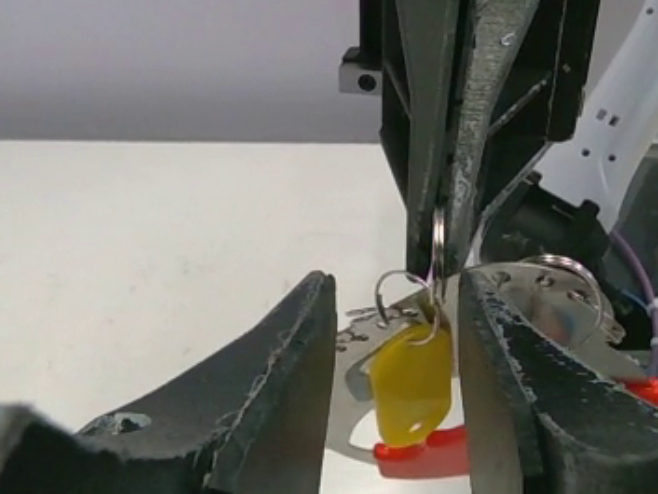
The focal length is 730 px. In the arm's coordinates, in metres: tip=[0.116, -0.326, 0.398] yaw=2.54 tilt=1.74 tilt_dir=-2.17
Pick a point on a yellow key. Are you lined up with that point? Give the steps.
Yellow key: pixel (409, 368)
Where the gripper would land, going straight down: (400, 357)
Error right in the picture: about 0.003 m
Error up in the picture: about -0.001 m
Picture right, in the arm's axes = (cos(yaw), sin(yaw)) = (cos(2.54), sin(2.54)) = (-0.824, 0.566)
Picture up, in the arm's axes = (-sin(yaw), cos(yaw)) = (-0.566, -0.824)
Move = error right * picture right + error up * picture up = 0.003 * (-0.824, 0.566) + (-0.001) * (-0.566, -0.824) = (-0.002, 0.003) m
Goal = tip + move = (0.116, -0.326) + (-0.002, 0.003) = (0.114, -0.323) m
Distance to move = sqrt((-0.002)^2 + 0.003^2) = 0.004 m
Lined up (within 0.02 m)? 0.004 < 0.02, so yes
